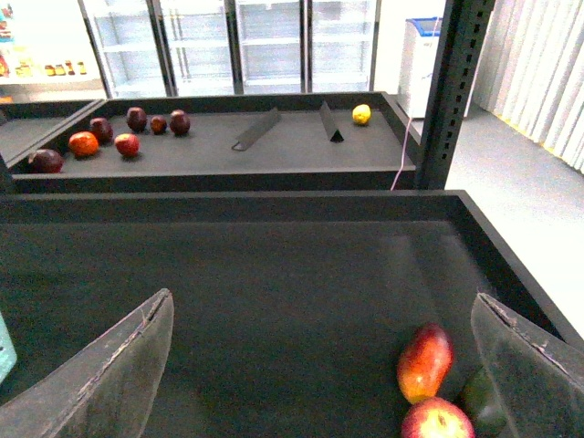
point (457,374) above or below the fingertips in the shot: below
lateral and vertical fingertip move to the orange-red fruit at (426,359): 0.168 m right, 0.325 m down
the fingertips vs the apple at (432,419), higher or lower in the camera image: higher
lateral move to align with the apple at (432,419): 0.148 m right
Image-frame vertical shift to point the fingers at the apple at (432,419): down
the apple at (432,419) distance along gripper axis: 0.162 m
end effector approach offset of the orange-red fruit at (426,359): 0.247 m
